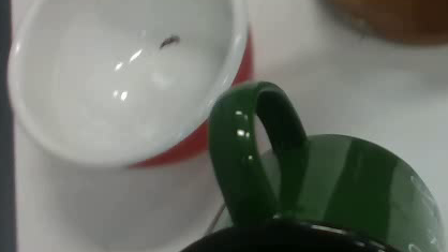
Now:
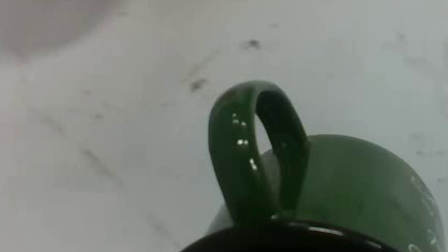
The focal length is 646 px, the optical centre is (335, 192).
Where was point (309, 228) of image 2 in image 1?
moved
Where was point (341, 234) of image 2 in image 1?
moved
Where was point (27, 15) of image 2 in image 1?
[125, 222]
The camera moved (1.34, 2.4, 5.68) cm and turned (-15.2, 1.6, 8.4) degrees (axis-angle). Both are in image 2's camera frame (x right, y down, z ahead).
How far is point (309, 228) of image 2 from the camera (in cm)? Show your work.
Same point in image 1: it moved, so can't triangulate
Depth ≈ 13.0 cm
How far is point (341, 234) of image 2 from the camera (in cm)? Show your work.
Same point in image 1: it moved, so can't triangulate
Depth ≈ 13.1 cm
